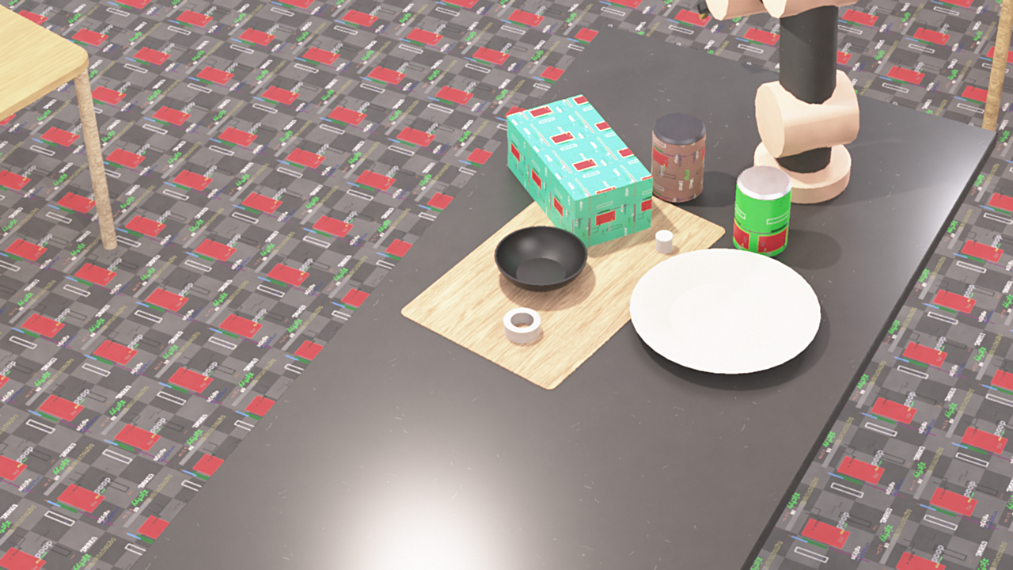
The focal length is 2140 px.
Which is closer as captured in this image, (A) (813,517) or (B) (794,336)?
(B) (794,336)

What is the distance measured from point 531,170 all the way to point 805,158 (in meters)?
0.386

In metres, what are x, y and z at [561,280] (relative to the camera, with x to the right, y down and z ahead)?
(0.073, -0.006, 2.848)

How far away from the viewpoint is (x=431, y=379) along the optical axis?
276.1cm

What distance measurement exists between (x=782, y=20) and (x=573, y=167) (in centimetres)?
34.8

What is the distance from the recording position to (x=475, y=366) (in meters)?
2.778

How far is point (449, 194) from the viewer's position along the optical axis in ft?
14.562

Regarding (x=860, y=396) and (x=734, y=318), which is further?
(x=860, y=396)

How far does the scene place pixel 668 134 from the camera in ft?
9.746

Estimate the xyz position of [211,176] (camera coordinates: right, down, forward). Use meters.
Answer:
(-0.620, -0.227, 4.496)

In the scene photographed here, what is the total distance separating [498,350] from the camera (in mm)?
2800

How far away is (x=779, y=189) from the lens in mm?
2876

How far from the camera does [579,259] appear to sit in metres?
2.906

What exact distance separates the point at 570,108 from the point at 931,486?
115.2 centimetres

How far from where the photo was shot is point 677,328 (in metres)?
2.822

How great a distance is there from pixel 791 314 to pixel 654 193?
1.040ft

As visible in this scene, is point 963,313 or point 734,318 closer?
point 734,318
